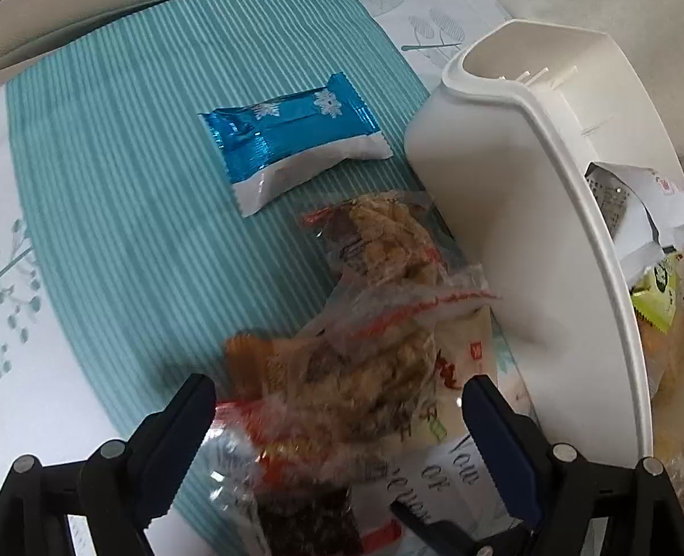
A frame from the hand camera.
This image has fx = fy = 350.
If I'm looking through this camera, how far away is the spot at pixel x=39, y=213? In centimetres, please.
11.0 centimetres
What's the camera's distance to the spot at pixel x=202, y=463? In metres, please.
0.123 metres
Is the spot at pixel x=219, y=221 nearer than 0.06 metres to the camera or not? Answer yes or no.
No
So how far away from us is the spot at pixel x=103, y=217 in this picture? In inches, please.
4.8 inches
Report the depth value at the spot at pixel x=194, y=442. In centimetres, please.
9.0 centimetres
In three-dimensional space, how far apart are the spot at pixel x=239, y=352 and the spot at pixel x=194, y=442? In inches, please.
1.8 inches
